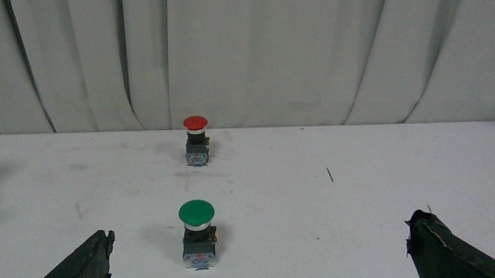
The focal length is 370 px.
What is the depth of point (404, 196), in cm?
51.9
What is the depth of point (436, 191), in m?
0.53
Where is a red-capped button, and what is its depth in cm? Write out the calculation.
Position in the image: (195, 122)
Edges: (183, 123), (207, 123)
Size in pixels = 207 - 183 = 24 px
Actual size ≈ 3.7 cm
Depth = focal length × actual size / size in pixels = 370 × 3.7 / 24 = 57.0 cm
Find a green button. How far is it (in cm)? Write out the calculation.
Position in the image: (195, 213)
Edges: (178, 212), (213, 212)
Size in pixels = 213 - 178 = 35 px
Actual size ≈ 3.7 cm
Depth = focal length × actual size / size in pixels = 370 × 3.7 / 35 = 39.1 cm
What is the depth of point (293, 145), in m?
0.65
